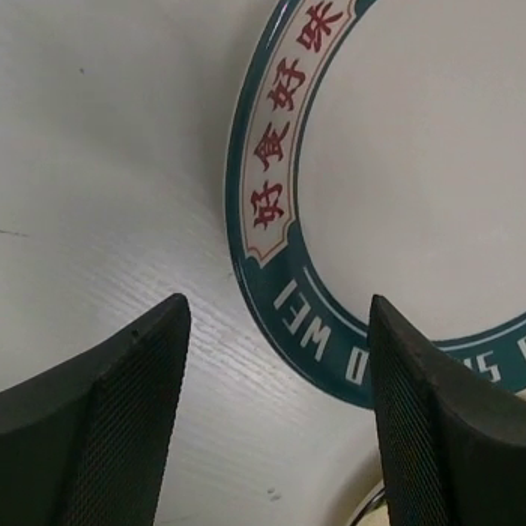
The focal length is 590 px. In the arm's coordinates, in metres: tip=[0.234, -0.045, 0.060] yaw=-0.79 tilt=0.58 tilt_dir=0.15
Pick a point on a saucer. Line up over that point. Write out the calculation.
Saucer: pixel (495, 98)
Going straight down, the gripper lands at: (240, 252)
Error right in the image ≈ 0.099 m
Error up in the image ≈ 0.037 m
Image right, in the arm's axes = (cos(yaw), sin(yaw)) = (cos(-0.79), sin(-0.79)) = (0.704, -0.710)
Image up, in the arm's axes = (-sin(yaw), cos(yaw)) = (0.710, 0.704)
Move = error right × image right + error up × image up = 0.099 × (0.704, -0.710) + 0.037 × (0.710, 0.704) = (0.096, -0.044) m
Goal = tip + move = (0.234, -0.045) + (0.096, -0.044) = (0.330, -0.089) m
Distance to move = √(0.096² + (-0.044)²) = 0.106 m
Lined up before the move (within 0.02 m)? 0.106 ≥ 0.02, so no
